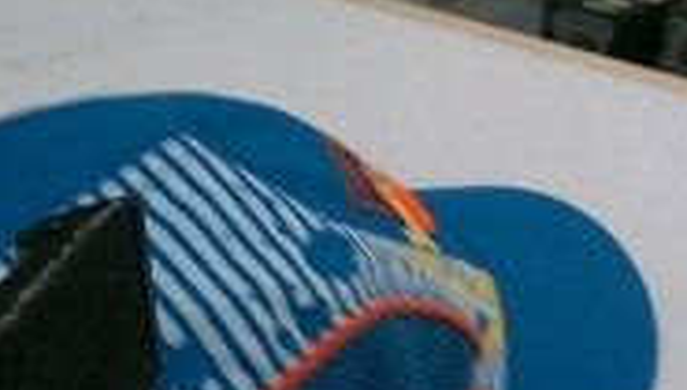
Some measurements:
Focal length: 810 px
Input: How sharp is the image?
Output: Somewhat blurry and low-resolution
Input: What is the depth value of the spot at pixel 562,53?
Output: about 53.5 cm
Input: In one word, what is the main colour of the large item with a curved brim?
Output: Blue
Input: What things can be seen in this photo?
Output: A blue cap with white stripes and orange trim on a pale surface, a black object at the lower left, and some dark shapes in the background.
Input: How far back from the lens is the cap at 265,295?
Output: about 12.5 cm
Input: I'd like to know which is nearer the camera: the spot at pixel 584,388 or the spot at pixel 365,339.
Output: the spot at pixel 365,339
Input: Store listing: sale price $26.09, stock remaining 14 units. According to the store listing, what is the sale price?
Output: $26.09
